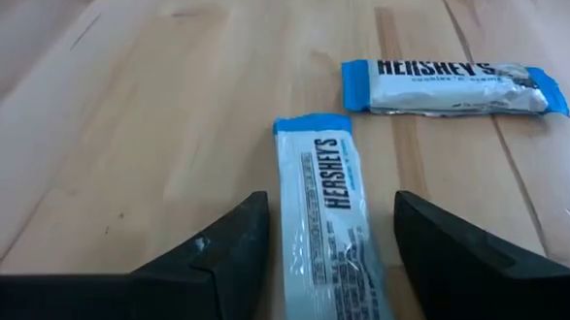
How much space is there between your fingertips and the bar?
1.3 cm
